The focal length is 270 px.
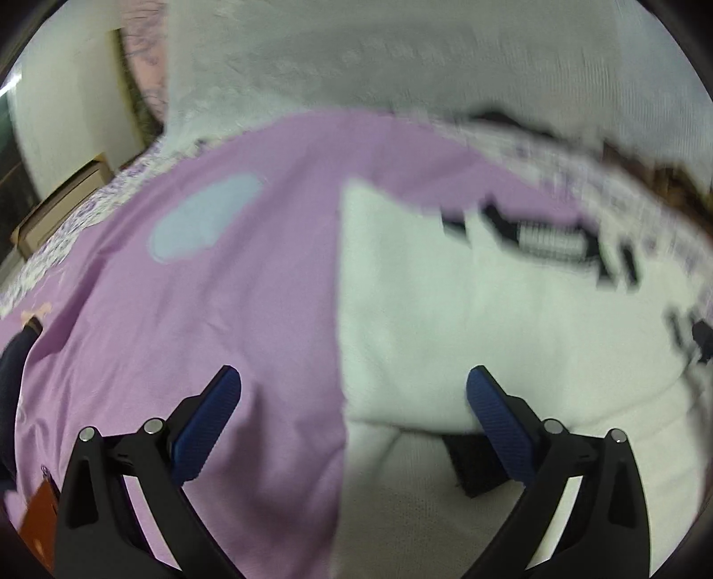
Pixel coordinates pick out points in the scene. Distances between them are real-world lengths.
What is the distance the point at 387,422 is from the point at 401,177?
24.5 centimetres

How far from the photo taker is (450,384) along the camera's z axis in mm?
128

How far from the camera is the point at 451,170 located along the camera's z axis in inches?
11.61

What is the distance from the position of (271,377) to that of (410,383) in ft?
0.233

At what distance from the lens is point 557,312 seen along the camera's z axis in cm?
14.7

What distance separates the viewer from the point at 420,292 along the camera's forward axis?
0.166m

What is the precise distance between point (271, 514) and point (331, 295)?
0.420ft

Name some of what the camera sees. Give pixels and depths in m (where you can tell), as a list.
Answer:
- wooden bedside box [58, 205]
- cream knit sweater [468, 321]: 0.154 m
- purple bedspread [223, 312]: 0.166 m
- white lace cover [401, 58]

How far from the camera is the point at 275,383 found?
13.2 cm

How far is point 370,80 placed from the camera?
1.508ft

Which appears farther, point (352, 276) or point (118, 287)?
point (118, 287)

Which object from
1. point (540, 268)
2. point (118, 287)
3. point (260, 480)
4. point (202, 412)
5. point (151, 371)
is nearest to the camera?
point (202, 412)

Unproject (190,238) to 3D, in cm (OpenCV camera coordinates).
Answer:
(-17.0, -5.7, 24.6)

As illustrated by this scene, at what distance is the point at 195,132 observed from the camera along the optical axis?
582mm

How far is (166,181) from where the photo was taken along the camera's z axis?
375 millimetres

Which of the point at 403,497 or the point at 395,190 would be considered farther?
the point at 395,190

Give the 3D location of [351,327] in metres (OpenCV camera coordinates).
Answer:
(-0.001, 0.019, 0.149)

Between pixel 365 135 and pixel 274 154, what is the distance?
0.137m
